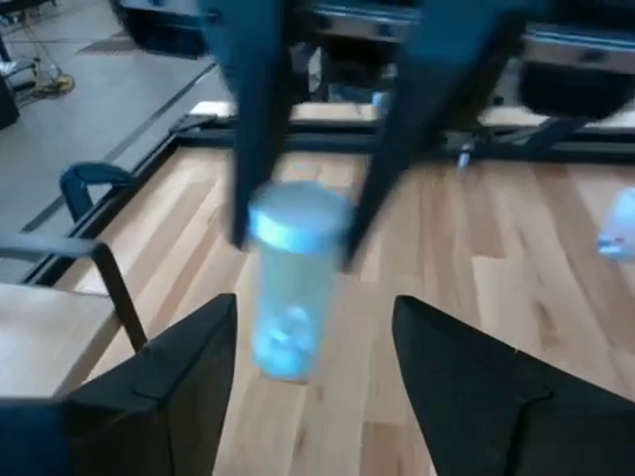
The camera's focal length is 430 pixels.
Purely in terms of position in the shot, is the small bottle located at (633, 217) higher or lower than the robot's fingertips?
higher

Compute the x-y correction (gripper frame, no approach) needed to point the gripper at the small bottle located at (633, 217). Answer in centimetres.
30.1 right / 5.4 down

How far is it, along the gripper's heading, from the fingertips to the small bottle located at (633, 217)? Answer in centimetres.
26.9

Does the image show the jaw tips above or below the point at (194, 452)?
above

